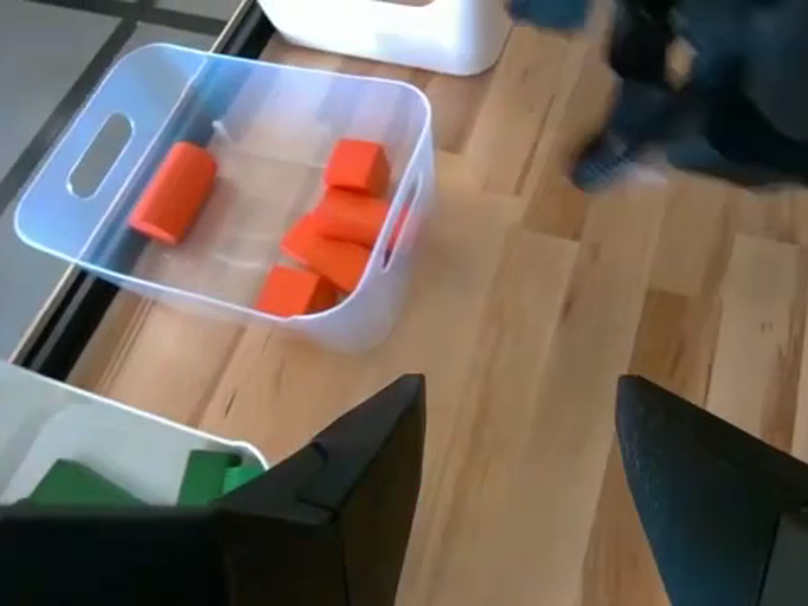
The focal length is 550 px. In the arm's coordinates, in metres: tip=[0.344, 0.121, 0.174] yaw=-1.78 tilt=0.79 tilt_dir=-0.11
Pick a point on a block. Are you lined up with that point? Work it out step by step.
Block: pixel (359, 169)
Where the gripper would land if lowered vertically: (540, 498)
Gap right in the picture ~ -0.098 m
Gap up in the picture ~ 0.182 m
Picture right, in the arm's axes = (cos(yaw), sin(yaw)) = (cos(-1.78), sin(-1.78)) = (-0.208, -0.978)
Picture up, in the arm's axes = (-sin(yaw), cos(yaw)) = (0.978, -0.208)
Move = gap right * picture right + gap up * picture up = -0.098 * (-0.208, -0.978) + 0.182 * (0.978, -0.208) = (0.198, 0.058) m
Goal = tip + move = (0.344, 0.121) + (0.198, 0.058) = (0.542, 0.179) m
Length of the move = sqrt(0.198**2 + 0.058**2) = 0.206 m
Lined up (within 0.02 m)? 0.206 >= 0.02, so no
